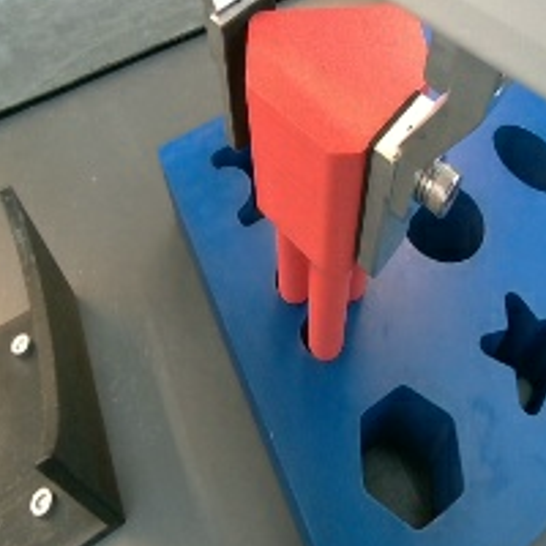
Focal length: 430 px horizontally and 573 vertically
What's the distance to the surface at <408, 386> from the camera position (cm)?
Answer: ~18 cm
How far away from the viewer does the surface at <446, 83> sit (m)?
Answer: ~0.10 m
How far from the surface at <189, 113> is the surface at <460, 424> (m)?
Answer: ~0.27 m
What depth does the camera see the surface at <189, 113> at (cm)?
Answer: ~35 cm
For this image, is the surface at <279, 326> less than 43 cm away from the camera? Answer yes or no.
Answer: Yes
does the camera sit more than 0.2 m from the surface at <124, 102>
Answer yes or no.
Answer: Yes
